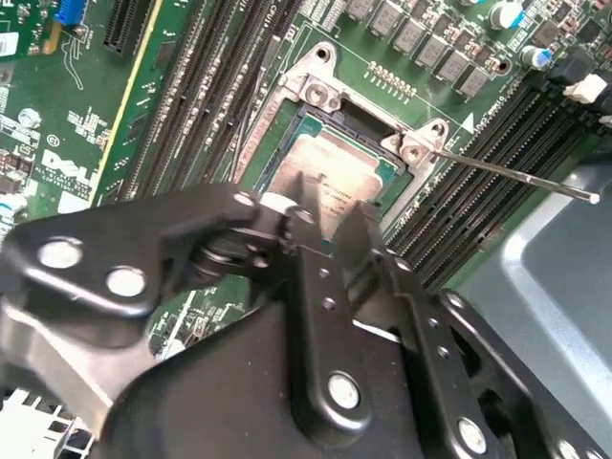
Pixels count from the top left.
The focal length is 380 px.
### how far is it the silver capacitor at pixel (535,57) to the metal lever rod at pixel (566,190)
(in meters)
0.067 metres

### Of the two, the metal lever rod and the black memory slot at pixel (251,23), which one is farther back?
the black memory slot

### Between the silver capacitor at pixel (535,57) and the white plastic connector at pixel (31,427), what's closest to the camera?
the silver capacitor

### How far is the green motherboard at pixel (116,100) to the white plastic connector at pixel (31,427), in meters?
0.199 metres

